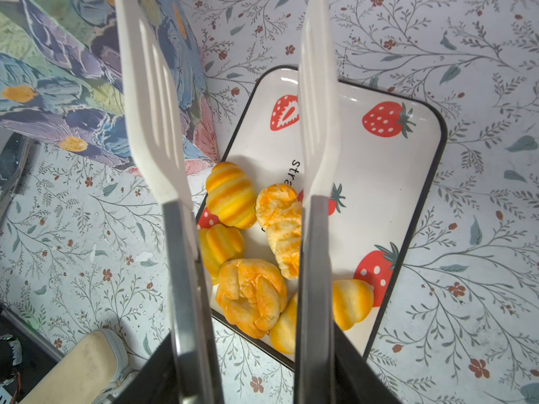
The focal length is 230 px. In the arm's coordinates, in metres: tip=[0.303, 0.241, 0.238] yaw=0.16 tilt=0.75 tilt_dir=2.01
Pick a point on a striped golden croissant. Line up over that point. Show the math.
Striped golden croissant: pixel (278, 208)
Spot straight below the gripper: (254, 325)
Error right in the picture ≈ -0.015 m (measured in the arm's xy plane; from this camera angle, the point appears right of the landing spot)
Error up in the picture ≈ 0.081 m
Picture right, in the arm's axes = (cos(yaw), sin(yaw)) = (cos(0.16), sin(0.16)) = (0.987, 0.159)
Picture up, in the arm's axes = (-sin(yaw), cos(yaw)) = (-0.159, 0.987)
Move = error right × picture right + error up × picture up = -0.015 × (0.987, 0.159) + 0.081 × (-0.159, 0.987) = (-0.028, 0.078) m
Goal = tip + move = (0.303, 0.241) + (-0.028, 0.078) = (0.275, 0.319) m
Distance to move = √((-0.028)² + 0.078²) = 0.083 m
Lined up before the move (within 0.02 m)? 0.083 ≥ 0.02, so no
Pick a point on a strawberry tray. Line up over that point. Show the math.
Strawberry tray: pixel (392, 149)
Spot straight below the gripper: (254, 325)
Error right in the picture ≈ 0.135 m
Error up in the picture ≈ 0.155 m
Picture right, in the arm's axes = (cos(yaw), sin(yaw)) = (cos(0.16), sin(0.16)) = (0.987, 0.159)
Picture up, in the arm's axes = (-sin(yaw), cos(yaw)) = (-0.159, 0.987)
Move = error right × picture right + error up × picture up = 0.135 × (0.987, 0.159) + 0.155 × (-0.159, 0.987) = (0.109, 0.174) m
Goal = tip + move = (0.303, 0.241) + (0.109, 0.174) = (0.412, 0.415) m
Distance to move = √(0.109² + 0.174²) = 0.205 m
Lined up before the move (within 0.02 m)? 0.205 ≥ 0.02, so no
